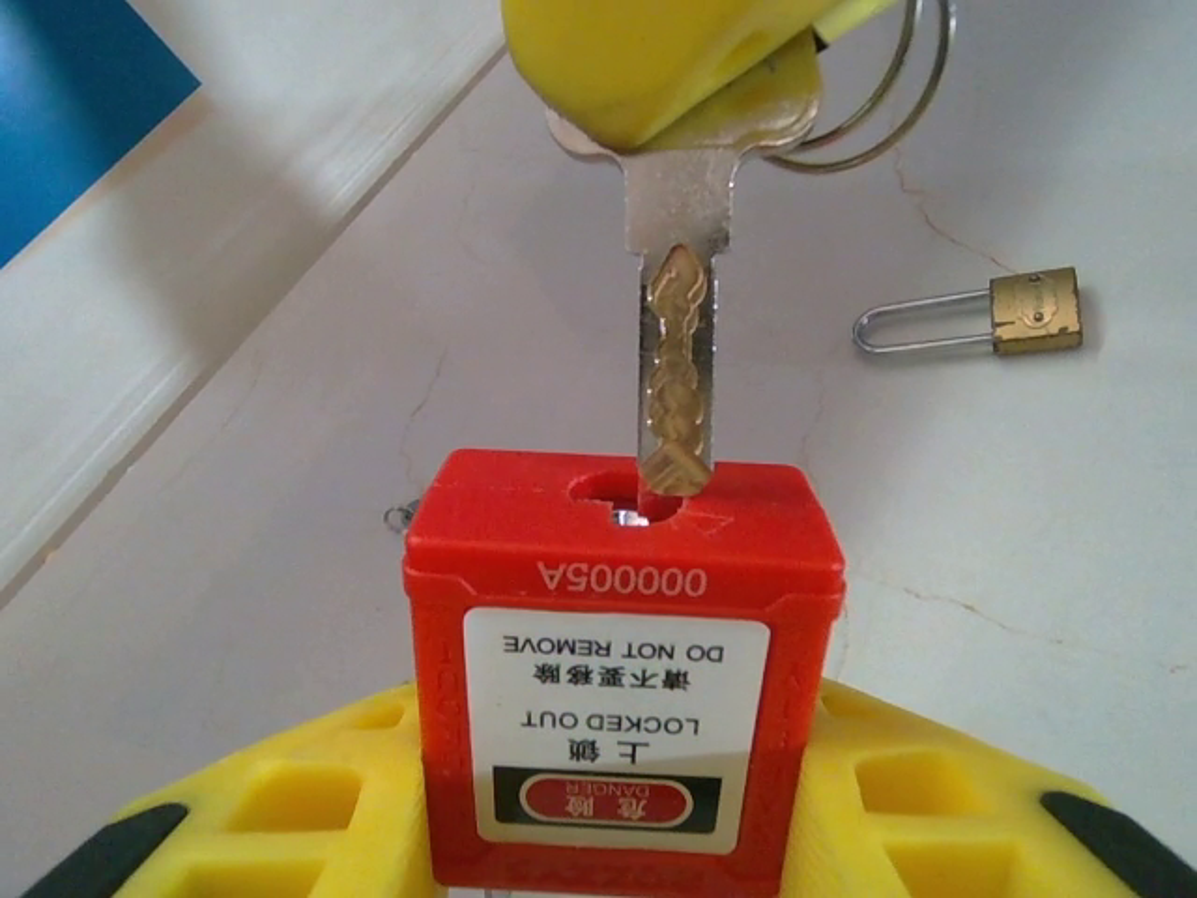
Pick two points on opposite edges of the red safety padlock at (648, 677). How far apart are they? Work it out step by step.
Actual span ≈ 3.7 cm
Opposite edges: (415, 664), (818, 687)
Span in the image = √((818 - 415)² + (687 - 664)²) = 404 px
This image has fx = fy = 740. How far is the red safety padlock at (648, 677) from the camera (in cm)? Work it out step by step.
Depth = focal length · actual span / span in the image = 740 · 3.7 / 404 = 6.8 cm
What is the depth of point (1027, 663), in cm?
19.5
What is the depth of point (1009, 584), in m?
0.208
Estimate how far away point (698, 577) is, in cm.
6.3
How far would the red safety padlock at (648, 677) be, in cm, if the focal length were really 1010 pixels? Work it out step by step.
Depth = focal length · actual span / span in the image = 1010 · 3.7 / 404 = 9.2 cm
